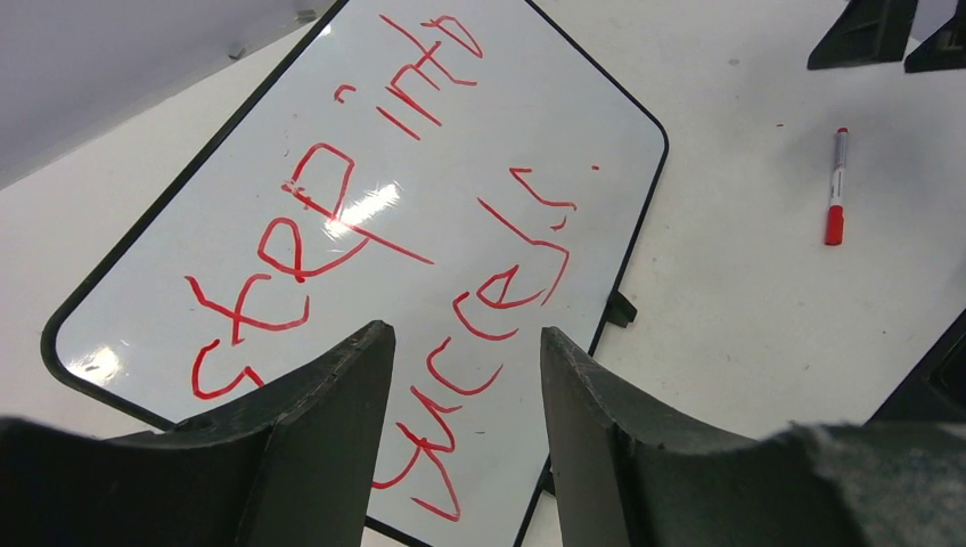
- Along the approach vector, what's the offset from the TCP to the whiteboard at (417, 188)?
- 0.185 m
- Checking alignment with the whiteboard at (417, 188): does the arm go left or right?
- Left
